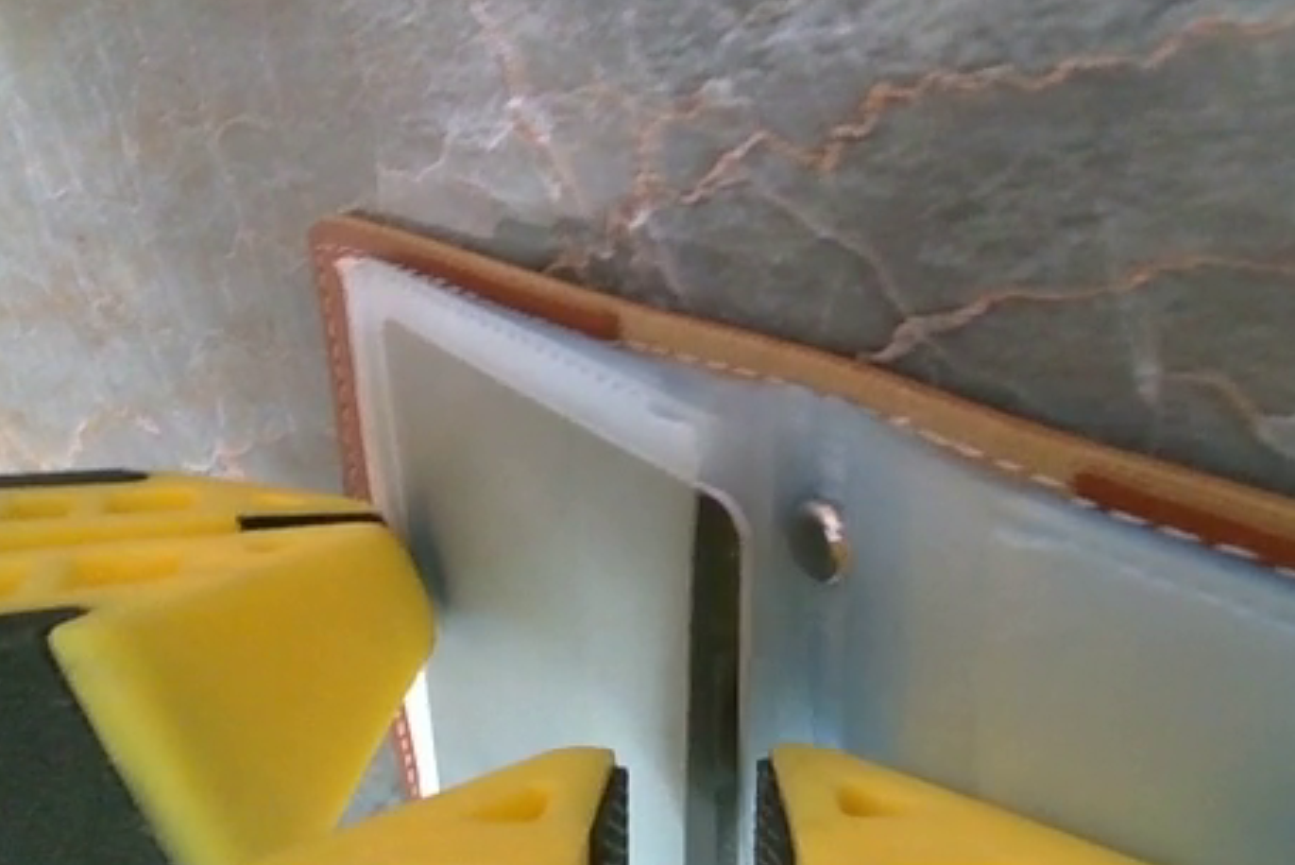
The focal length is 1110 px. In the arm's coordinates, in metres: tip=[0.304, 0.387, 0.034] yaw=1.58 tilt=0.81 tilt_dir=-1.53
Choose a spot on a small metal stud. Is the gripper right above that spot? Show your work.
Small metal stud: at (820, 528)
Going straight down, the gripper lands at: (741, 757)
Gap right in the picture: about 0.003 m
Gap up in the picture: about 0.023 m
Picture right, in the arm's axes = (cos(yaw), sin(yaw)) = (cos(1.58), sin(1.58)) = (-0.009, 1.000)
Picture up, in the arm's axes = (-sin(yaw), cos(yaw)) = (-1.000, -0.009)
Move = gap right * picture right + gap up * picture up = 0.003 * (-0.009, 1.000) + 0.023 * (-1.000, -0.009) = (-0.023, 0.003) m
Goal = tip + move = (0.304, 0.387) + (-0.023, 0.003) = (0.281, 0.390) m
Distance to move = sqrt((-0.023)^2 + 0.003^2) = 0.023 m
Lined up (within 0.02 m)? 0.023 >= 0.02, so no
